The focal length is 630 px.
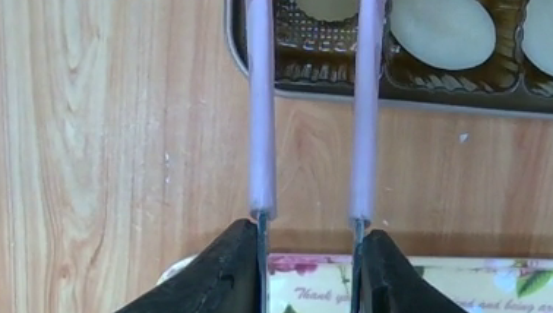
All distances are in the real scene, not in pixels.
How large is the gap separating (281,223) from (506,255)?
0.096m

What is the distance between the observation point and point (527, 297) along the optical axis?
0.258 metres

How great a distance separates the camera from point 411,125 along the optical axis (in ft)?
0.811

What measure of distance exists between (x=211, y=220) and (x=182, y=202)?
1.4 cm

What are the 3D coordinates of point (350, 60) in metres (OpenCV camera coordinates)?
(0.027, -0.034, 0.222)

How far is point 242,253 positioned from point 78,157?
15.6cm

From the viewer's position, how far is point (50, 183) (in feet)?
0.880

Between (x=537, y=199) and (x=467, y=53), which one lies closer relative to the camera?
(x=467, y=53)

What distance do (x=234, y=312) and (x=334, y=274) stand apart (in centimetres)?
15.5

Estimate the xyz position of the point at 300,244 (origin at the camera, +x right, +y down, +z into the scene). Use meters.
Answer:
(0.011, 0.037, 0.265)

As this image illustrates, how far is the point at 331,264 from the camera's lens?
0.864 ft

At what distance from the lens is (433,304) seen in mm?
93

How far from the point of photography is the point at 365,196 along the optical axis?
15.6 centimetres

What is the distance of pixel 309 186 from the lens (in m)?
0.258

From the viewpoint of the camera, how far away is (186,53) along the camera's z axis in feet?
0.815

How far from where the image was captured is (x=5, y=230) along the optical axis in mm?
276

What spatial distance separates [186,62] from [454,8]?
0.104 metres

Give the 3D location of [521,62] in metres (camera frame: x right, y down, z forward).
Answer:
(0.085, -0.033, 0.211)

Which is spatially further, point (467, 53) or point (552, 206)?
point (552, 206)

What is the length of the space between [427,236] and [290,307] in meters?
0.066
